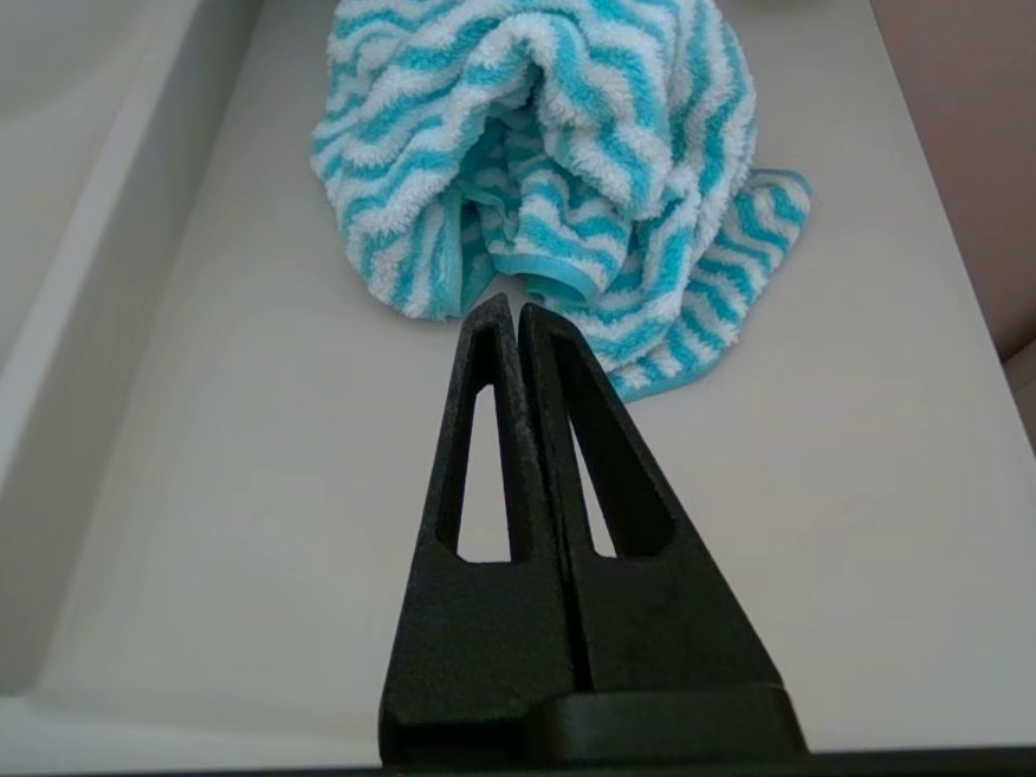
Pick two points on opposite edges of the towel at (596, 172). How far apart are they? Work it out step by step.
True size ~ 22.7 cm
Edge pixels: (327, 104), (801, 225)
Size in pixels = sqrt((801 - 327)**2 + (225 - 104)**2) = 489 px
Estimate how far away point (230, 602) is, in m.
0.275
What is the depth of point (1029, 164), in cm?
54.3
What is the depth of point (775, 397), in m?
0.324
